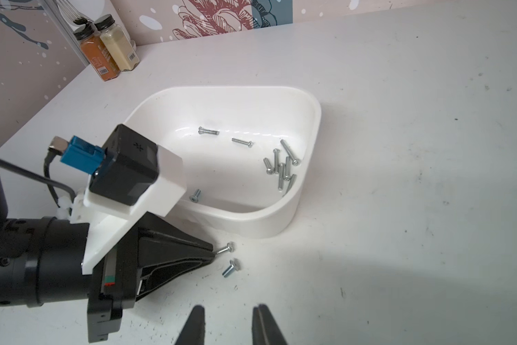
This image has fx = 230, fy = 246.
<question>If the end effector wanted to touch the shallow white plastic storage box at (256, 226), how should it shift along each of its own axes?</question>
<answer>Right: 26 millimeters, down: 33 millimeters, forward: 104 millimeters.</answer>
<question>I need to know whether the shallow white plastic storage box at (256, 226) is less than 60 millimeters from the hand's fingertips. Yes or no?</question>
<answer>No.</answer>
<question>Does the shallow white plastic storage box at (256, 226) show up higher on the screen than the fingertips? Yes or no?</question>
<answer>Yes.</answer>
